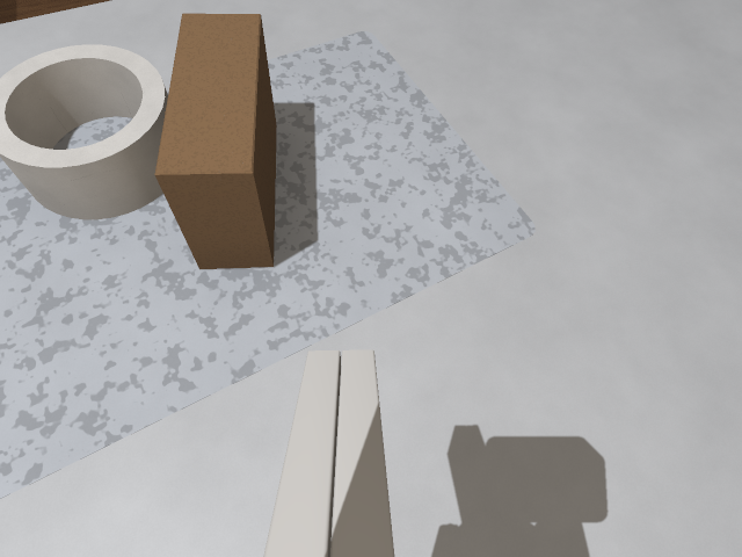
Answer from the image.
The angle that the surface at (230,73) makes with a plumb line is 90°.
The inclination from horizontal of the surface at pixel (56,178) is 90°.
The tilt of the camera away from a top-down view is 29°.
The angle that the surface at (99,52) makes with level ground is 2°.
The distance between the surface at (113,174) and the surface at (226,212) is 8.6 cm.
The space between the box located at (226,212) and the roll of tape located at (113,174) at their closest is 1.7 cm.
